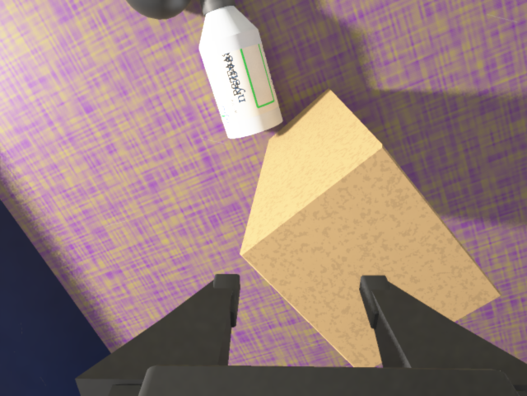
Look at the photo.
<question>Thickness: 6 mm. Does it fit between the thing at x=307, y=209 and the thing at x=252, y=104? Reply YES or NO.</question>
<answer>YES</answer>
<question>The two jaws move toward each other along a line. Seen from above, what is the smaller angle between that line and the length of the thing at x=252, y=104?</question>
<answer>74 degrees</answer>
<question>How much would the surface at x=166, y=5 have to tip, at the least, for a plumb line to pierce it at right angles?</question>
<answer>56 degrees</answer>
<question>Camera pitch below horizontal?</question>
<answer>68 degrees</answer>
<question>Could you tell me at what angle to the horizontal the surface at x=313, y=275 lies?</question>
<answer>0 degrees</answer>
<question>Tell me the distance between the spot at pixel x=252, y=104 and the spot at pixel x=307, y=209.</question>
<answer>193 mm</answer>
